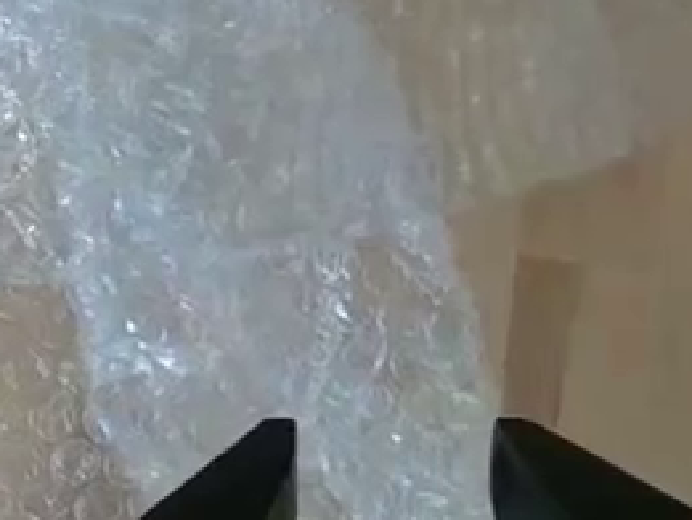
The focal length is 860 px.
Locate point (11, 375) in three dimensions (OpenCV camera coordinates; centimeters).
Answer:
(-9.4, 3.3, 23.7)

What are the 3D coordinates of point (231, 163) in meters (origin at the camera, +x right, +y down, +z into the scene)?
(-0.034, -0.028, 0.255)

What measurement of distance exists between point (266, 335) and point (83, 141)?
0.269 ft

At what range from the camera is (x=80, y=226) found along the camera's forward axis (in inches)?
9.77

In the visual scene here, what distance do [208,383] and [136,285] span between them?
35 mm

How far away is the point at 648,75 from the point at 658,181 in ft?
0.114

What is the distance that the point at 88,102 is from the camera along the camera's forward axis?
26.1 cm

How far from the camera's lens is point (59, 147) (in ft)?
0.842

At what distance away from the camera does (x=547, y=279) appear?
0.794 feet

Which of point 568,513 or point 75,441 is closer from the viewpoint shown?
point 568,513

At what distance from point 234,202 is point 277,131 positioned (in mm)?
26

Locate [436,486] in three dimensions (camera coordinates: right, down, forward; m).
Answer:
(0.023, 0.060, 0.224)

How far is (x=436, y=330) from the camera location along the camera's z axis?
0.238 metres

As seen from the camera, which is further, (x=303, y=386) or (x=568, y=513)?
(x=303, y=386)

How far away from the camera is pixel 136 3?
0.275 m

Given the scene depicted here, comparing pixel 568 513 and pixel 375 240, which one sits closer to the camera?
pixel 568 513

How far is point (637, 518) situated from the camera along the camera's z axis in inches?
2.98

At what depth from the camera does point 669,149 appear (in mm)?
254

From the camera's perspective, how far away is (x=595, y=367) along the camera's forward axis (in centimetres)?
23.3

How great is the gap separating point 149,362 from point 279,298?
40 millimetres

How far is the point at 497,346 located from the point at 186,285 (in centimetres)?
8.8
